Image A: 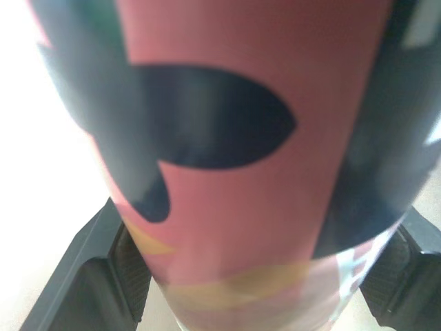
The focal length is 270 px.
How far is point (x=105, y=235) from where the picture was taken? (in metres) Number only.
0.061
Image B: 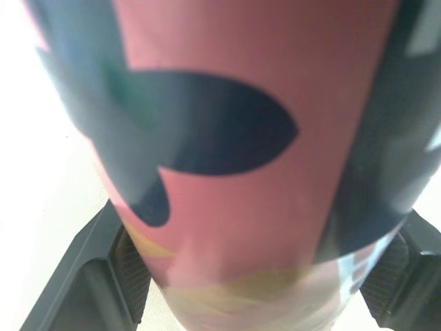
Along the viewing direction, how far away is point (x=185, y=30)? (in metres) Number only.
0.034
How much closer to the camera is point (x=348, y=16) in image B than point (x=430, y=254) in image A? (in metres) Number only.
0.024
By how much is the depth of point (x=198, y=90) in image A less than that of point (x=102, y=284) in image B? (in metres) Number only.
0.023
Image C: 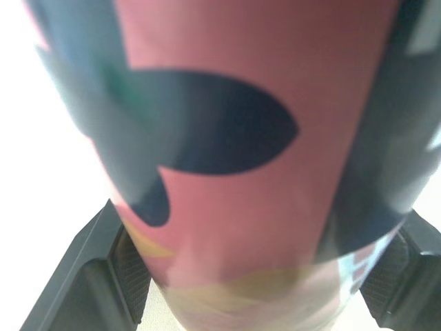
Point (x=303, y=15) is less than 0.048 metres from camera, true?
yes
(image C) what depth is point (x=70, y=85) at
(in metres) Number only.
0.043
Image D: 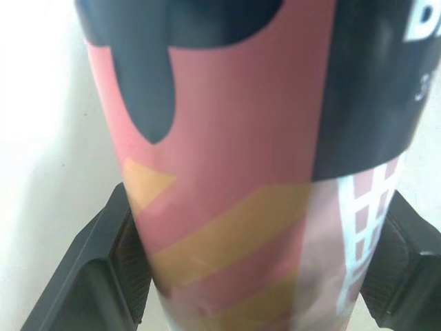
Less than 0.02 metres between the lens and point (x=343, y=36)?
no
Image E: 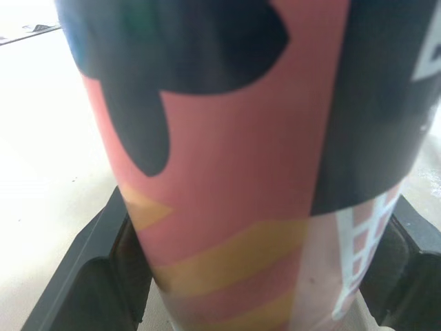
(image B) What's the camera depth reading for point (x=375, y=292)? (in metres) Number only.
0.067
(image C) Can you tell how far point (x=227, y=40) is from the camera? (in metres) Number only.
0.032
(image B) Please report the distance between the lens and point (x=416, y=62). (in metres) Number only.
0.036
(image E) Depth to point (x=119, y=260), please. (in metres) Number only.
0.059
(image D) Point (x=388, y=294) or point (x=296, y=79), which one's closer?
point (x=296, y=79)
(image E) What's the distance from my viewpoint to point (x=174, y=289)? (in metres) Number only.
0.061
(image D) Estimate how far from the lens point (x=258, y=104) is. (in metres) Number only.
0.042
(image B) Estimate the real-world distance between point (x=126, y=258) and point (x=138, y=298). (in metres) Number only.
0.012
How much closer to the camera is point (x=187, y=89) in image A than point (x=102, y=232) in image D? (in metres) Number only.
0.024
